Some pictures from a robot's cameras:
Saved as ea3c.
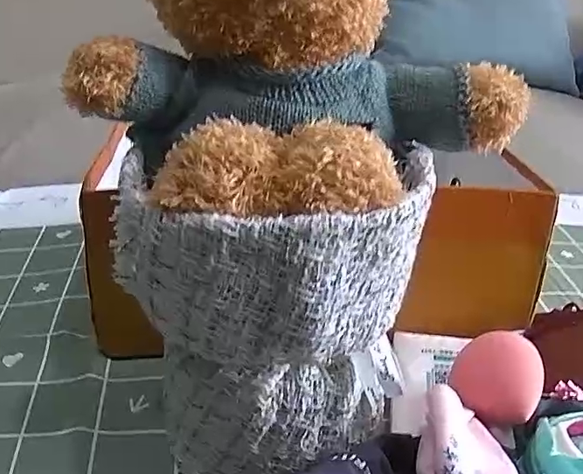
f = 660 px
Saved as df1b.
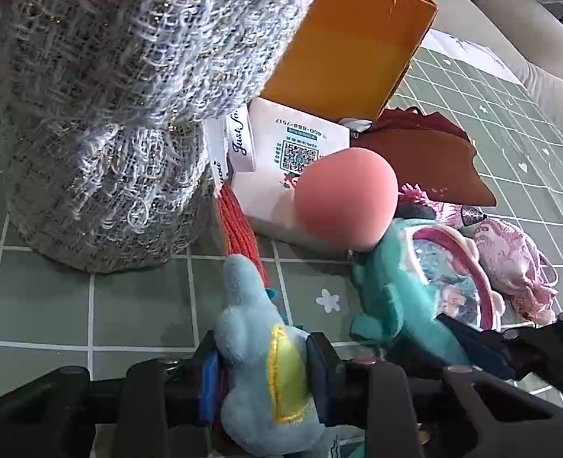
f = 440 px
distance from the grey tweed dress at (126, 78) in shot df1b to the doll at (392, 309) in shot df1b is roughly 15.2 centimetres
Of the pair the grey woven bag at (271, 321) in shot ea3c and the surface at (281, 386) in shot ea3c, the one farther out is the surface at (281, 386) in shot ea3c.
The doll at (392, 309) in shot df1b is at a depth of 19.8 centimetres.
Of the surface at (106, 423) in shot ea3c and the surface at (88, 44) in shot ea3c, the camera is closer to the surface at (88, 44) in shot ea3c.
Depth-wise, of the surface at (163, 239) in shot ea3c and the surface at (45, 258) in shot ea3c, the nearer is the surface at (163, 239) in shot ea3c.
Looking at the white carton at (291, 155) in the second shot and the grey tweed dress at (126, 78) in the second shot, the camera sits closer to the grey tweed dress.
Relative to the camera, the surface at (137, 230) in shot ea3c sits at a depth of 23.8 centimetres.
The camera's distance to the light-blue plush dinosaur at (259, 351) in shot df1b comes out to 12.0 centimetres.
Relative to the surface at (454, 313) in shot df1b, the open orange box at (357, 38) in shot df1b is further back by 3.6 centimetres.
